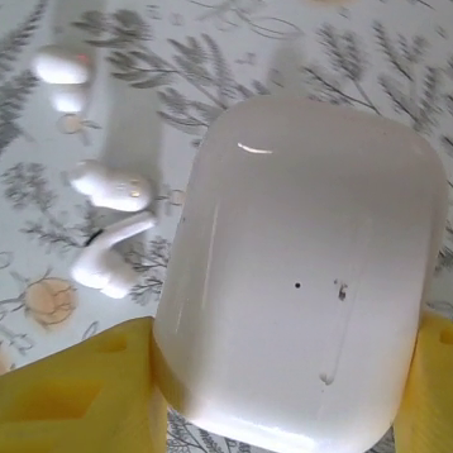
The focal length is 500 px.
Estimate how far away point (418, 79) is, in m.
0.182
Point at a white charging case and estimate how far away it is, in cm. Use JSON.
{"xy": [306, 246], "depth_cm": 7.6}
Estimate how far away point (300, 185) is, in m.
0.077
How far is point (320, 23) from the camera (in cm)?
19.1
